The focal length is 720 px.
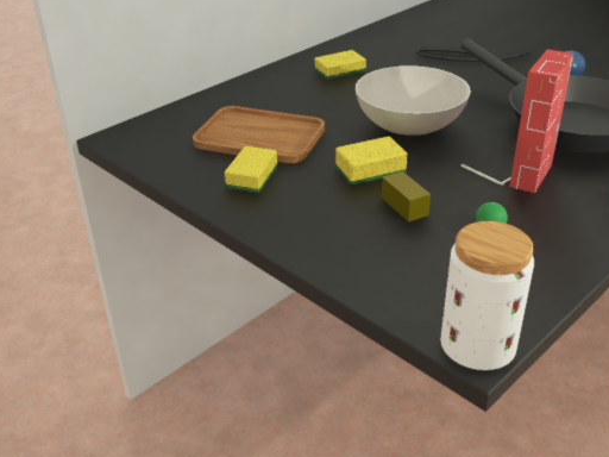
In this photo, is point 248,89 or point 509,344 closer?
point 509,344

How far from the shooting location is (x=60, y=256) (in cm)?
209.8

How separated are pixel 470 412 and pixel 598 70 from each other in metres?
0.77

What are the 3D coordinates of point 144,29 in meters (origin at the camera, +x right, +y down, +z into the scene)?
(-0.286, -0.356, 1.279)

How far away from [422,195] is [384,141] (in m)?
0.17

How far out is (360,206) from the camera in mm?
1075

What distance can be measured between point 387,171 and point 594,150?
351 mm

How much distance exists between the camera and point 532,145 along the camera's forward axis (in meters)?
1.06

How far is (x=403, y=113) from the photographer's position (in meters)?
1.18

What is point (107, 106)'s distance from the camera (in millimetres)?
1288

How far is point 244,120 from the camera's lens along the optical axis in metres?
1.31

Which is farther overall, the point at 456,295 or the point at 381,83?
the point at 381,83

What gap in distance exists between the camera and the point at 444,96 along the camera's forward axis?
1.31 metres

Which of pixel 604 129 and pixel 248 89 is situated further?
pixel 248 89

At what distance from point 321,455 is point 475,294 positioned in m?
0.88

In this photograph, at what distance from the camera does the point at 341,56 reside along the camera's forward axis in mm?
1488

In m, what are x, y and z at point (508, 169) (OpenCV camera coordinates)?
(0.326, -0.094, 1.154)

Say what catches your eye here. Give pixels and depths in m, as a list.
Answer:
- ball [491,213]: 0.986 m
- tray [259,132]: 1.270 m
- block [406,195]: 1.029 m
- box [540,119]: 1.029 m
